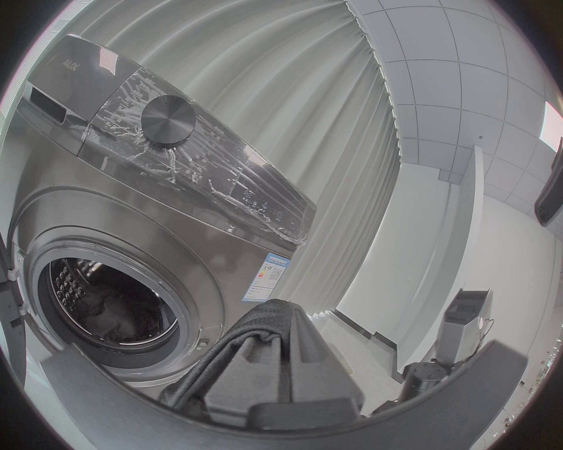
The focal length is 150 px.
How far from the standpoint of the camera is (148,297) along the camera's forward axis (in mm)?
397

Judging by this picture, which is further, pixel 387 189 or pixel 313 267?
pixel 387 189

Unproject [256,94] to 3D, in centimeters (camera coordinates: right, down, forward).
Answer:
(-10.8, -56.4, 53.1)

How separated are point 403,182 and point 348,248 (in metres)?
1.737

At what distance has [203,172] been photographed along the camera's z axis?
161mm

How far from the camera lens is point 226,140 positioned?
17.2 cm

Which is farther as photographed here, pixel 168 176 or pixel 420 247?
pixel 420 247

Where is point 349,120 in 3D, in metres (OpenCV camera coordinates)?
(0.512, -0.778, 0.942)

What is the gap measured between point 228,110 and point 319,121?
54.1cm

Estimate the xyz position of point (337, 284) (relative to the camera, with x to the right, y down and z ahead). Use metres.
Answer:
(0.707, 0.754, 1.764)

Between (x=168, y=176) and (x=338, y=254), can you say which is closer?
(x=168, y=176)

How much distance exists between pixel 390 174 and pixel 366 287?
171.9 centimetres

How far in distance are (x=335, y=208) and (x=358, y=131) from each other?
0.668 m

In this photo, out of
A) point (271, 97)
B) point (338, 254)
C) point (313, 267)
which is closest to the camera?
point (271, 97)

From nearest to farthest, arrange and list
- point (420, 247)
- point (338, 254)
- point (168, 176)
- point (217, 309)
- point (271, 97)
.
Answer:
point (168, 176), point (217, 309), point (271, 97), point (338, 254), point (420, 247)

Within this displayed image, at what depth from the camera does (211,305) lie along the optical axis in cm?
23.5

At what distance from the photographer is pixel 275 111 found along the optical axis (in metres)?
0.631

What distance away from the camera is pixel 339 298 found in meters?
2.047

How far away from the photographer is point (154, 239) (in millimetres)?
157

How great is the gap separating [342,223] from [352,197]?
0.818 feet

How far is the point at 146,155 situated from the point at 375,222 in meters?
2.342

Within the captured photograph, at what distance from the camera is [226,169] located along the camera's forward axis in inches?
7.05

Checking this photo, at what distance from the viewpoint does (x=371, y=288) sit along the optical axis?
1983mm
